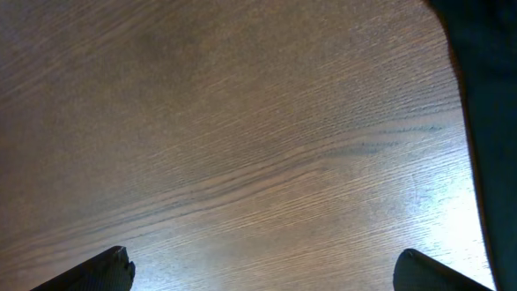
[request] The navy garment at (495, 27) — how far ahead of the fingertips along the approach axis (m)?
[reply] 0.145
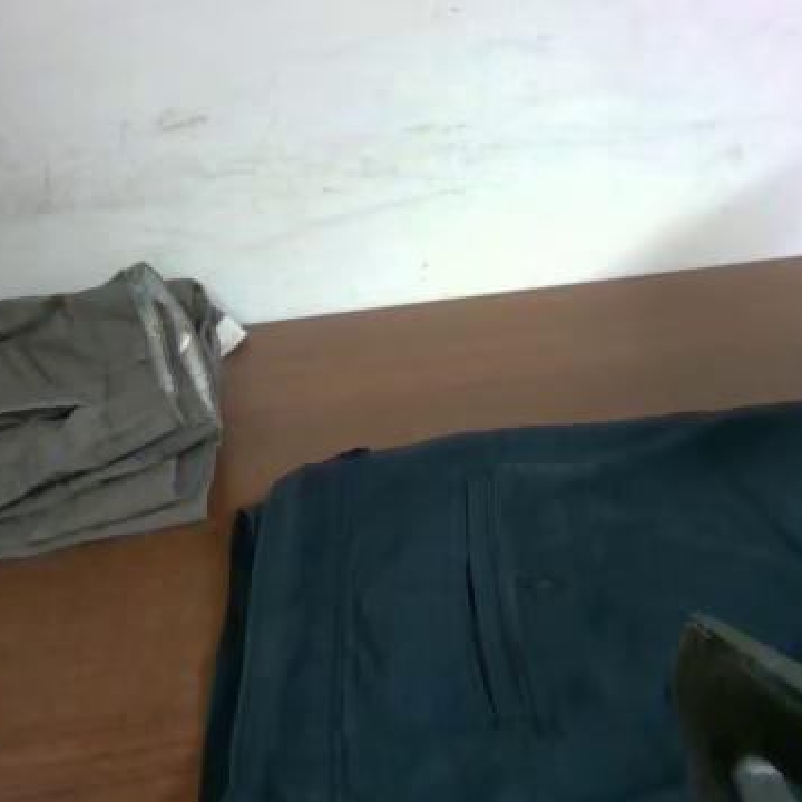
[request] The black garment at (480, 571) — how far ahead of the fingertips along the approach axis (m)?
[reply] 0.183
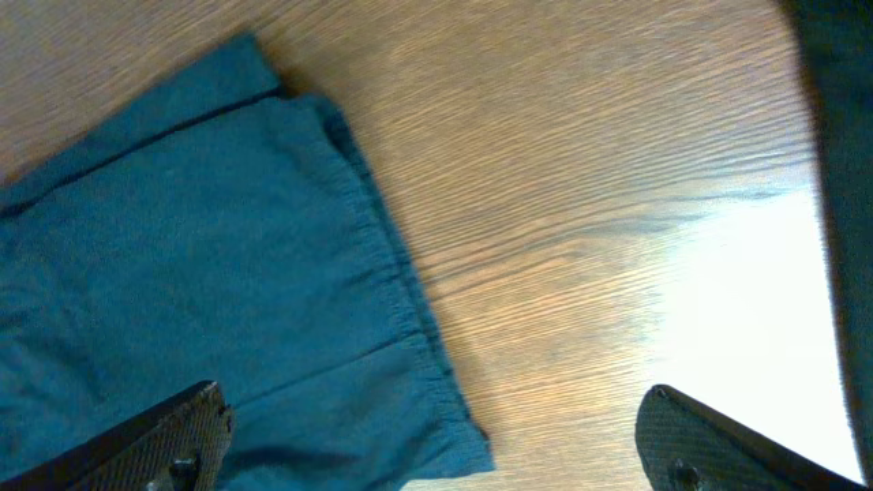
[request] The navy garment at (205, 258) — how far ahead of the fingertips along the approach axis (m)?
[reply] 0.196
